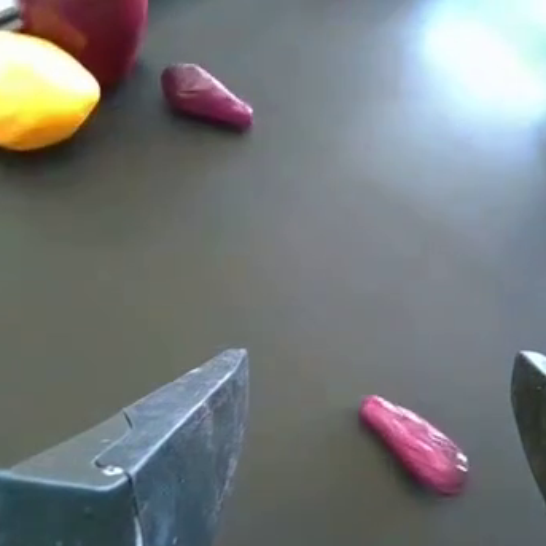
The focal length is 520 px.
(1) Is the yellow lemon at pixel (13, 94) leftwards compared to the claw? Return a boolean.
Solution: true
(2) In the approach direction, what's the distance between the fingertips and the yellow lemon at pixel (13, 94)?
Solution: ~17.2 cm
